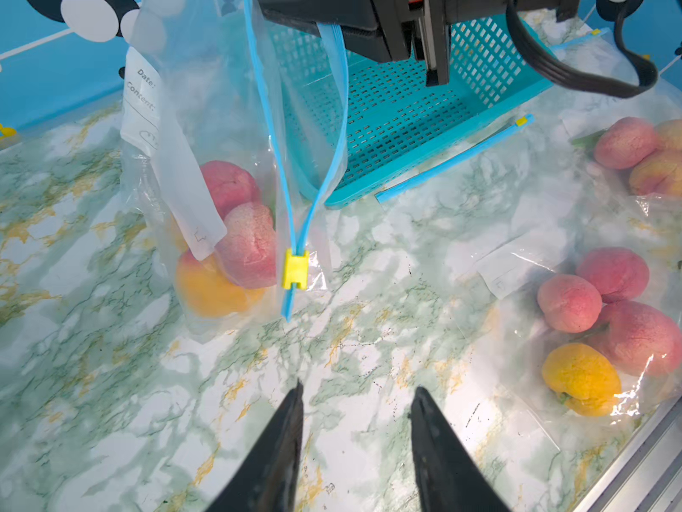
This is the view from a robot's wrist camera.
**Question:** Determine whether pixel (43, 104) or pixel (414, 409) is closer to the camera.
**Answer:** Pixel (414, 409)

**Question:** Depth estimate for pixel (488, 236), please.
**Answer:** 14.8 inches

**Question:** How far is pixel (488, 236) to pixel (43, 104)?
**Answer:** 25.2 inches

**Question:** Can you tell how far pixel (337, 426) is from the camera?
**Answer:** 12.4 inches

**Question:** How far from the camera would you say pixel (644, 195) is?
**Answer:** 14.6 inches

**Question:** How far into the scene is pixel (656, 464), counting from the camera?
**Answer:** 12.1 inches

